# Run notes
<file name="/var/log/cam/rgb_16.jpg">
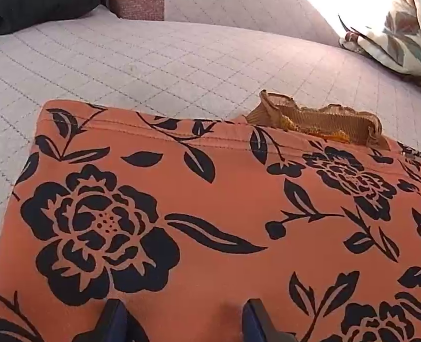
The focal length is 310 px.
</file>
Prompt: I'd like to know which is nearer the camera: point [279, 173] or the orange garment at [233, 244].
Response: The orange garment at [233, 244] is nearer the lens.

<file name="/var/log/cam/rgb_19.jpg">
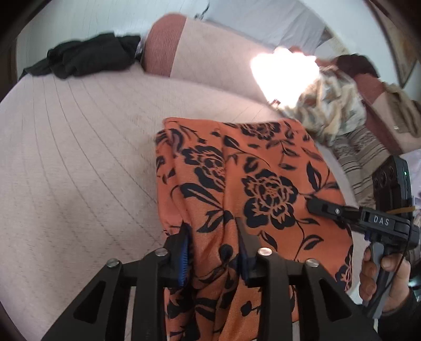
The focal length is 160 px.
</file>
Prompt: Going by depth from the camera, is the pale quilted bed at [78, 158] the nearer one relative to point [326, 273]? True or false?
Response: false

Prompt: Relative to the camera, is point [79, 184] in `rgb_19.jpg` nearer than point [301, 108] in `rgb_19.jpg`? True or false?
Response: true

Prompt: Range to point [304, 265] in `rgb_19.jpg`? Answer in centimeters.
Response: It's 6.3 centimeters away.

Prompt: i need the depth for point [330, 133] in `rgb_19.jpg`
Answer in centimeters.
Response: I'd estimate 42.4 centimeters.

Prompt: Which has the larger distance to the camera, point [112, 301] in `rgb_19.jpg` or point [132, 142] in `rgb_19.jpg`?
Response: Probably point [132, 142] in `rgb_19.jpg`.

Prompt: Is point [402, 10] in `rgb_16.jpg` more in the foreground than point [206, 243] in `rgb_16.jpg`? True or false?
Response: false

